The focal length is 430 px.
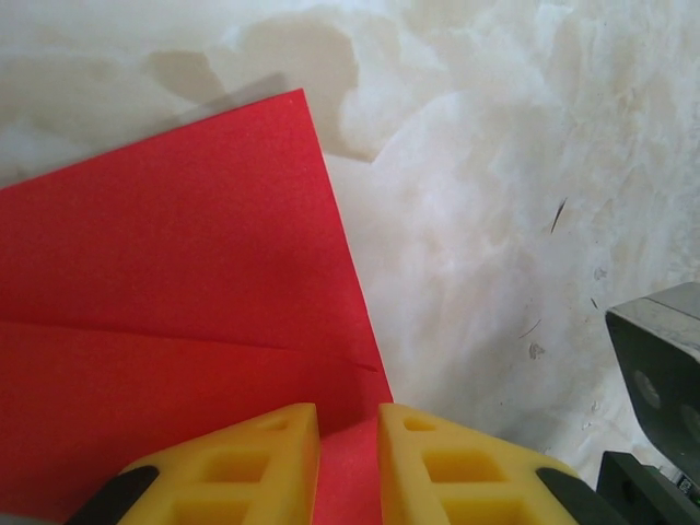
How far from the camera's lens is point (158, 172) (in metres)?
0.065

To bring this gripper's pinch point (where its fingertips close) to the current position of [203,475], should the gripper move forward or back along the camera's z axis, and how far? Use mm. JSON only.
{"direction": "back", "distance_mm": 26}

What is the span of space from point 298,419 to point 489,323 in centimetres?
7.6

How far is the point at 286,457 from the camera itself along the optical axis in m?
0.067

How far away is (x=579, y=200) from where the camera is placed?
6.16 inches

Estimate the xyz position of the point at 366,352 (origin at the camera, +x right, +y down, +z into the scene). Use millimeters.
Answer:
(6, 20, 99)

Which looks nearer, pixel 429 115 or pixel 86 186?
pixel 86 186

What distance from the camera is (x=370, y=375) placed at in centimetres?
10.1

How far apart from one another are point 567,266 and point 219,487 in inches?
5.73

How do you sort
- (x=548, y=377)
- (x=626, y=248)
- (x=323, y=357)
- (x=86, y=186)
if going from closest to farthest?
(x=86, y=186) < (x=323, y=357) < (x=548, y=377) < (x=626, y=248)

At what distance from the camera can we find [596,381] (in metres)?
0.201

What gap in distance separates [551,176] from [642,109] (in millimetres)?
78

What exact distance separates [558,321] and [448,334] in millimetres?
68

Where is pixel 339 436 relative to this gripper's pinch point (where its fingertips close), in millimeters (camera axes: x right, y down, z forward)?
(-2, 5, 5)

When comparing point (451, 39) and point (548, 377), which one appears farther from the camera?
point (548, 377)

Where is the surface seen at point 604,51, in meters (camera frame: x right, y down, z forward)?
(0.092, -0.075, 0.149)

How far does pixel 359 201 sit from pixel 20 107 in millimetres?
59

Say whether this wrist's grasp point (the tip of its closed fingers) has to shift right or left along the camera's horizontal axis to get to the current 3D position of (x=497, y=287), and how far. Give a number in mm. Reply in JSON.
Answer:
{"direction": "right", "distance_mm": 46}

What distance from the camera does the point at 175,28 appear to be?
0.208ft

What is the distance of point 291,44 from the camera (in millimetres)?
76

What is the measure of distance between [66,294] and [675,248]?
29.3cm

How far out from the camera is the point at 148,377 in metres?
0.071

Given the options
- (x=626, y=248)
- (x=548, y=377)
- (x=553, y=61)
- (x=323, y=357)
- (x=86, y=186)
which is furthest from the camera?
(x=626, y=248)

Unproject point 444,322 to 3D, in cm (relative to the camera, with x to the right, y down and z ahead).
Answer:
(2.8, 1.5, 11.8)

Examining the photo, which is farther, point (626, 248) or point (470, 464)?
point (626, 248)

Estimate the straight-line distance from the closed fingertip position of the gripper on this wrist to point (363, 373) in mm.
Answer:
12

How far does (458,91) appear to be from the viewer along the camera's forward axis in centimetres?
10.5
